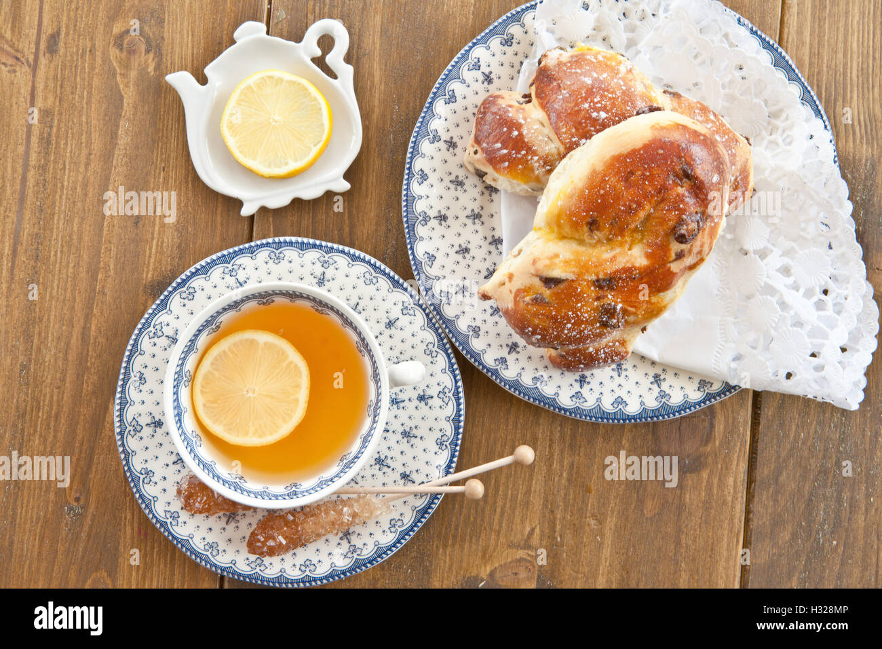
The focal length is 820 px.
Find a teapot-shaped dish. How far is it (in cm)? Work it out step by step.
Pixel: (245, 66)
Edge pixels: (208, 184), (346, 31)
Span in pixels = sqrt((346 - 208)^2 + (184 - 31)^2) = 206 px
True span ≈ 9.9 cm
Distance = focal length * true span / span in pixels = 820 * 9.9 / 206 = 39.4 cm
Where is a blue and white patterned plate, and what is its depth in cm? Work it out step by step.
Pixel: (391, 460)
Edge pixels: (124, 468), (452, 357)
Span in pixels = sqrt((452 - 124)^2 + (468 - 357)^2) = 346 px
True span ≈ 15.6 cm
Distance = focal length * true span / span in pixels = 820 * 15.6 / 346 = 37.0 cm
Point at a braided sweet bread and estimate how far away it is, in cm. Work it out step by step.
Pixel: (579, 117)
Edge pixels: (475, 125), (745, 138)
Span in pixels = sqrt((745 - 475)^2 + (138 - 125)^2) = 270 px
True span ≈ 11.6 cm
Distance = focal length * true span / span in pixels = 820 * 11.6 / 270 = 35.2 cm
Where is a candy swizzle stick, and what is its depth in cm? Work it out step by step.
Pixel: (351, 512)
Edge pixels: (247, 544), (534, 454)
Span in pixels = sqrt((534 - 247)^2 + (544 - 454)^2) = 301 px
True span ≈ 13.5 cm
Distance = focal length * true span / span in pixels = 820 * 13.5 / 301 = 36.8 cm
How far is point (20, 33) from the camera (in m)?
0.399
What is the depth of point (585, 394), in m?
0.388
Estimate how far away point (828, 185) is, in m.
0.379
